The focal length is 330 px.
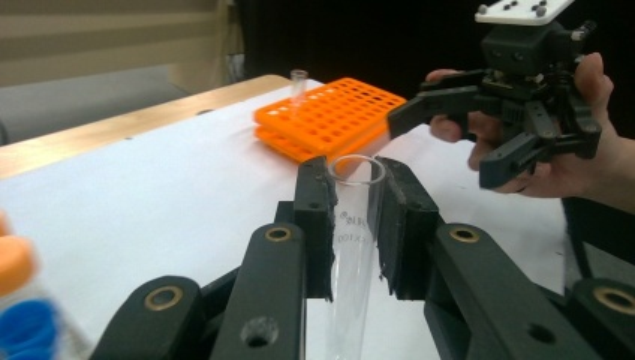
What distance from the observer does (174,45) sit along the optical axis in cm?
160.7

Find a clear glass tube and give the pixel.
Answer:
(352, 248)

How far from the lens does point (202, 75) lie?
6.358 feet

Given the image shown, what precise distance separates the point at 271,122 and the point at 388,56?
88.8 cm

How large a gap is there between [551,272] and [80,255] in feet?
1.43

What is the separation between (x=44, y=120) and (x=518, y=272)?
6.788 ft

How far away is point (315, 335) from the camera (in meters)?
0.22

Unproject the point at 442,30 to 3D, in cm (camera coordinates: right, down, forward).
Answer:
(38.5, -45.8, 99.2)

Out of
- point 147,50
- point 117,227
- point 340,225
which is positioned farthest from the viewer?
point 147,50

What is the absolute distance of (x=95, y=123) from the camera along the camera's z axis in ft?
1.51

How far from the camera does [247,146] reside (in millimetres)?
440

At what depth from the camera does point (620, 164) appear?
27.8 cm

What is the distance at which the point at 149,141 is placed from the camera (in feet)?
1.36

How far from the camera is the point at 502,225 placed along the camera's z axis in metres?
0.38

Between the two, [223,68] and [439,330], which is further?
[223,68]

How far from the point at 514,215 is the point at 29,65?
1.61 m

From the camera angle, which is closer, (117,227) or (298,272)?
(298,272)

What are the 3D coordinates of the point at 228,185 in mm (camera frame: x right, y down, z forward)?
(-100, 6, 368)
